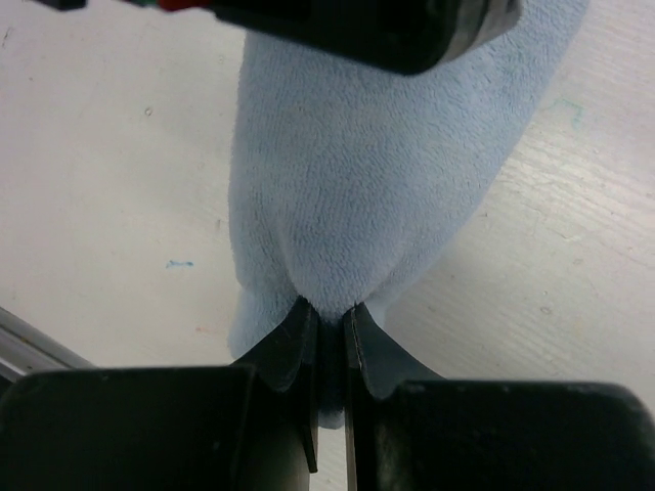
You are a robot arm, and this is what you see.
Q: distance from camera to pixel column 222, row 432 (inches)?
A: 1.2
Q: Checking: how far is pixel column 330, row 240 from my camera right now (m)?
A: 0.133
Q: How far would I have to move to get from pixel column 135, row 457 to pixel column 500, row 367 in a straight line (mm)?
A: 184
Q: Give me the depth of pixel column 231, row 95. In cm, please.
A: 19.4
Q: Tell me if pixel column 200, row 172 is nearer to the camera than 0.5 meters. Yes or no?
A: Yes.
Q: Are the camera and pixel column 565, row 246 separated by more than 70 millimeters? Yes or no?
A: Yes.
